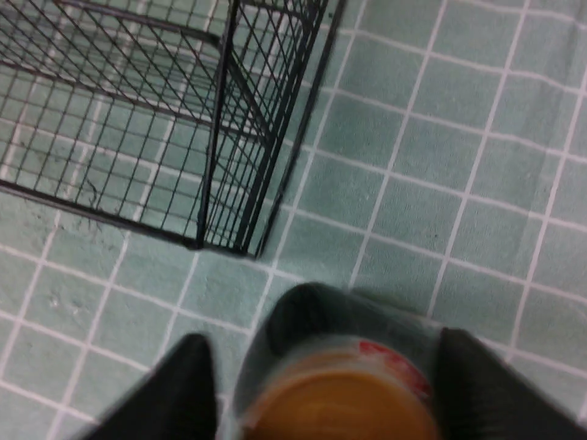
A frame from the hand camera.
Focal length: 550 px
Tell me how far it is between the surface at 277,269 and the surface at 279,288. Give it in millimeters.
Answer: 12
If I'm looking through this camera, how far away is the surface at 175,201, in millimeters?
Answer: 350
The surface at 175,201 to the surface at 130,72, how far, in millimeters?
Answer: 94
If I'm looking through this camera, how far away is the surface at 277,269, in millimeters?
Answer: 334
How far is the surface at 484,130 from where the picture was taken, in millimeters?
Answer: 330
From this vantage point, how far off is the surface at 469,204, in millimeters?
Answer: 324
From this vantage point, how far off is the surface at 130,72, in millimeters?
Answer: 369
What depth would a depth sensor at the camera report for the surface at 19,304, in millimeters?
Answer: 356
